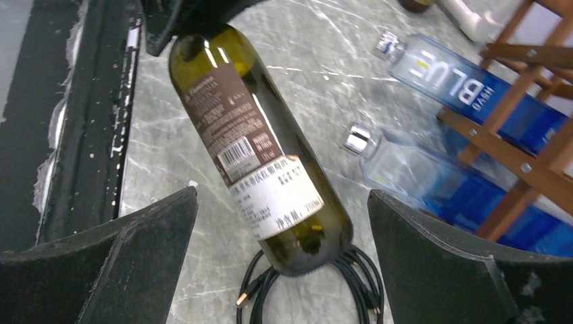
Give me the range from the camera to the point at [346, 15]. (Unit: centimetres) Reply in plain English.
Measured from the camera, the point at [346, 15] is 49.3 centimetres away.
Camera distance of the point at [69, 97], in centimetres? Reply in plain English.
The point at [69, 97] appears at a camera distance of 32.8 centimetres.
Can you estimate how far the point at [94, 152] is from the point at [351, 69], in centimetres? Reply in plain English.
Measured in 3D, the distance from the point at [351, 69] to the point at [94, 152] is 36.1 centimetres.
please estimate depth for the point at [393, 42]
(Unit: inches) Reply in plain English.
The distance from the camera to the point at [393, 42] is 14.8 inches.
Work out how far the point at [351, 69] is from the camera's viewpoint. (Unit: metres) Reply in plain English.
The range from the camera to the point at [351, 69] is 0.454 metres.
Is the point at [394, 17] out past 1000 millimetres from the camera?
no
